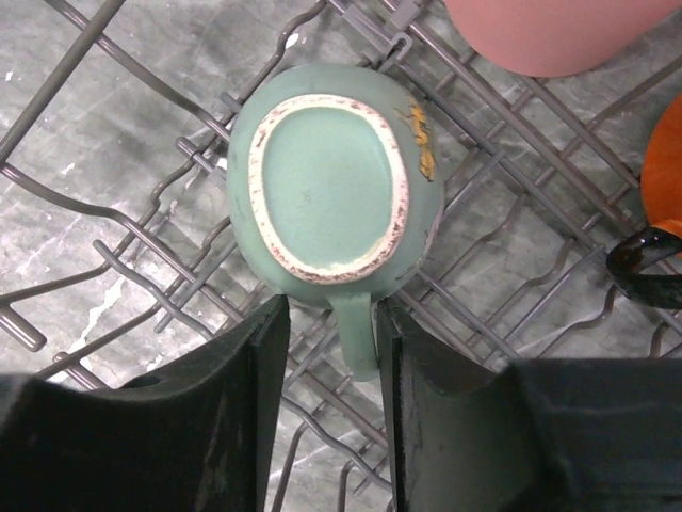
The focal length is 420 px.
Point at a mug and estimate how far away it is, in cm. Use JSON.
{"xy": [335, 184], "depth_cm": 12.4}
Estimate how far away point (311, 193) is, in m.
0.125
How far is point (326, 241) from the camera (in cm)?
12.6
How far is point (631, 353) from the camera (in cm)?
19.0
